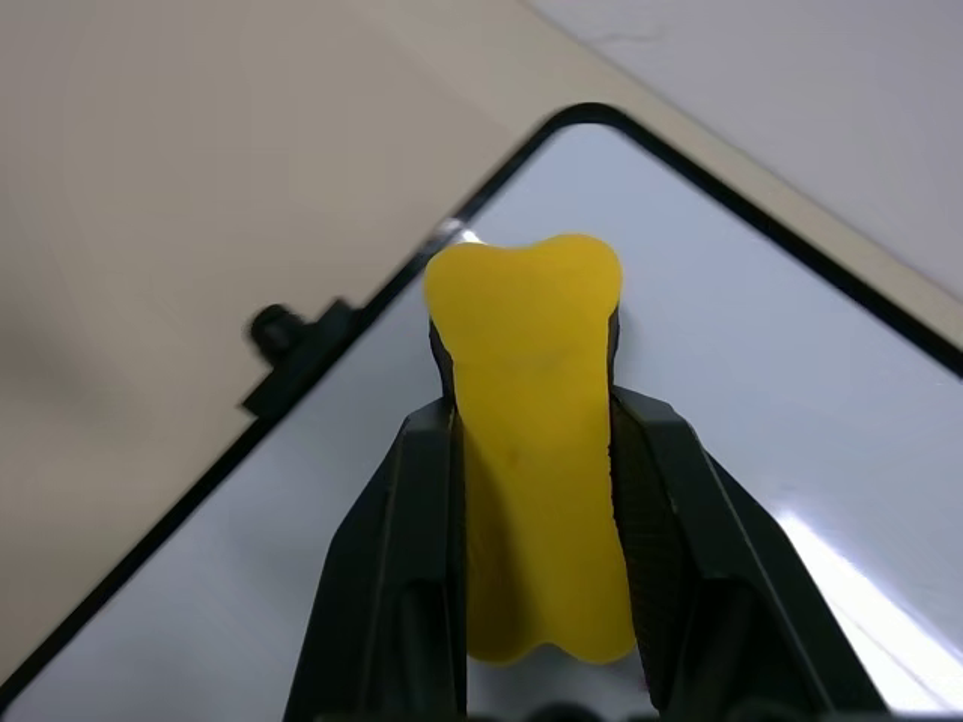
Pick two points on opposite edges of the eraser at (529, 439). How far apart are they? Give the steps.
Actual span ≈ 6.5 cm
Edge pixels: (522, 247), (537, 645)
Span in pixels = √((537 − 522)² + (645 − 247)²) = 398 px
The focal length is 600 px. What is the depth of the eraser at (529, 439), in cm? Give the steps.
Distance = focal length × actual span / span in pixels = 600 × 6.5 / 398 = 9.8 cm
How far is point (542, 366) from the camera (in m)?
0.097
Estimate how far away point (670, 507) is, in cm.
6.8
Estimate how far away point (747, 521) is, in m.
0.068
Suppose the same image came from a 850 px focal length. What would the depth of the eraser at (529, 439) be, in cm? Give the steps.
Distance = focal length × actual span / span in pixels = 850 × 6.5 / 398 = 13.9 cm
